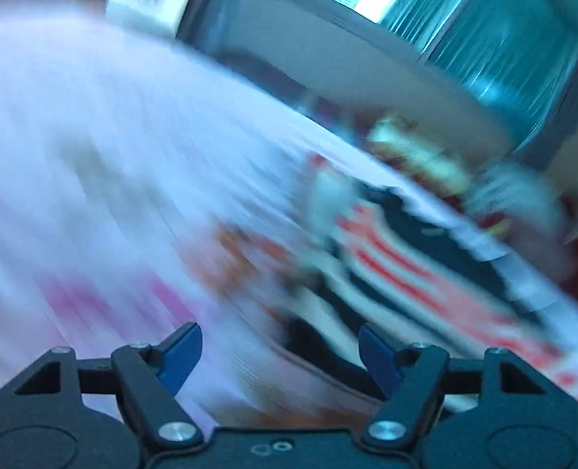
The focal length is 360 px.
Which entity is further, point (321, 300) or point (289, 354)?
point (321, 300)

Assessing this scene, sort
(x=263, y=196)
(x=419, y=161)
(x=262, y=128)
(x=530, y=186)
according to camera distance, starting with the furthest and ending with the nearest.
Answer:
(x=530, y=186)
(x=419, y=161)
(x=262, y=128)
(x=263, y=196)

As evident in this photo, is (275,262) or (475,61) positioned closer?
(275,262)

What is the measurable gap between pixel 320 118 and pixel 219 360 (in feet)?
4.475

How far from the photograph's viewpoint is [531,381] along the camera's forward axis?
70mm

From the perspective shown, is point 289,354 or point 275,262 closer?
point 289,354

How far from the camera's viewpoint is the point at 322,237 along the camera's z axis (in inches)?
10.67

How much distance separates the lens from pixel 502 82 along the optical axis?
5.281ft

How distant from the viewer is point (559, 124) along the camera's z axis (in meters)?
1.459

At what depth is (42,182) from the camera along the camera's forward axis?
17.9 cm

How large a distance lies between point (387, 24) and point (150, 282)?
1.981m

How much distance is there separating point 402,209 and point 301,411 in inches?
11.41

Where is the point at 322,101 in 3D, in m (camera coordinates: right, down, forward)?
(0.163, -0.635, 1.608)

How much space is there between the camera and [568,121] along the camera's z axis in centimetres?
142.9

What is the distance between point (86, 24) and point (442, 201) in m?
1.236

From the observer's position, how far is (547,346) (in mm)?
355

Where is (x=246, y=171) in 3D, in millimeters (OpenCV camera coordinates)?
(-37, -56, 306)

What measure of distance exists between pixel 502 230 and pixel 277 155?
4.193 feet

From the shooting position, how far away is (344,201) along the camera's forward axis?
1.062ft

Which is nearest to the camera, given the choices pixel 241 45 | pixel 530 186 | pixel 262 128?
pixel 262 128

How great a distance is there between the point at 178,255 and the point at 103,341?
74 millimetres

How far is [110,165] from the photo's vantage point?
0.724 feet

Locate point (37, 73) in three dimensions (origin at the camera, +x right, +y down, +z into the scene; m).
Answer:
(-0.234, -0.153, 0.242)
